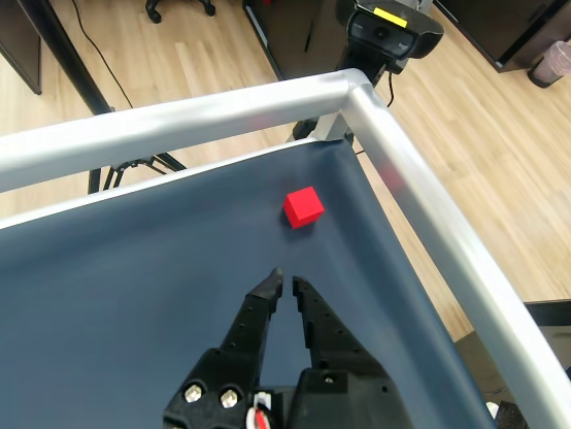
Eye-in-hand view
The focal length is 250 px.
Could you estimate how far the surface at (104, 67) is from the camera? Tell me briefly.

Looks like 1.33 meters.

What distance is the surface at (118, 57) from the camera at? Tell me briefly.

Maybe 1.38 meters.

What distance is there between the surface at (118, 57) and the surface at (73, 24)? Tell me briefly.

Close to 0.39 meters.

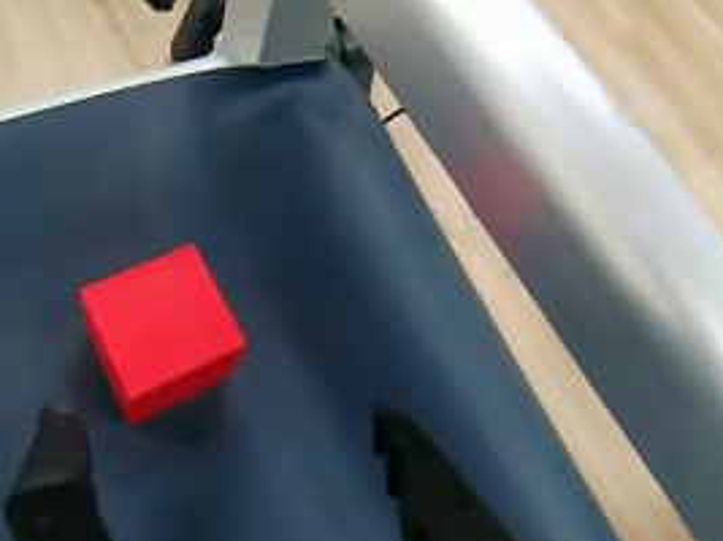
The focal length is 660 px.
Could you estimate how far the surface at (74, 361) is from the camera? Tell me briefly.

Looks like 0.17 meters.

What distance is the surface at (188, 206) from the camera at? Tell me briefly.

Maybe 0.19 meters.

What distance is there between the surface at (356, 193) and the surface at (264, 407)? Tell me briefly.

Close to 0.07 meters.

